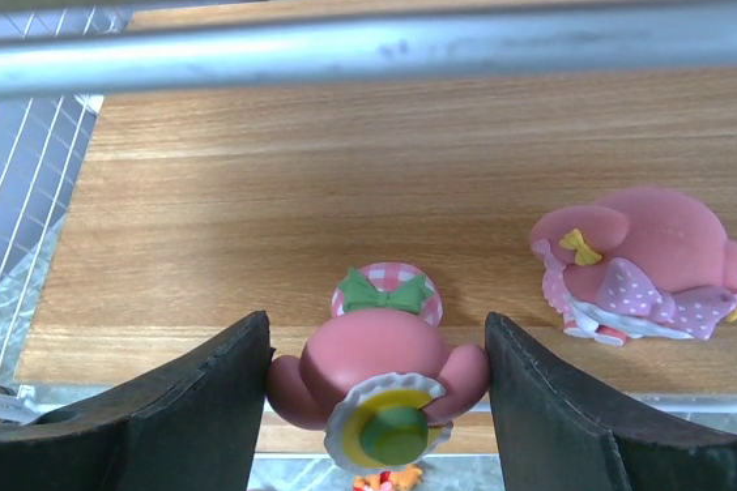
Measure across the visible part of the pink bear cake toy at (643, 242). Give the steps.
True size: about 4.0 cm
Edge pixels: (629, 188), (669, 337)
Size in the image = sqrt((669 - 629)^2 + (337 - 188)^2) = 154 px
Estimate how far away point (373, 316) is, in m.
0.129
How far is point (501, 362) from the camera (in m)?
0.118
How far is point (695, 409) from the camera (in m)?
0.167
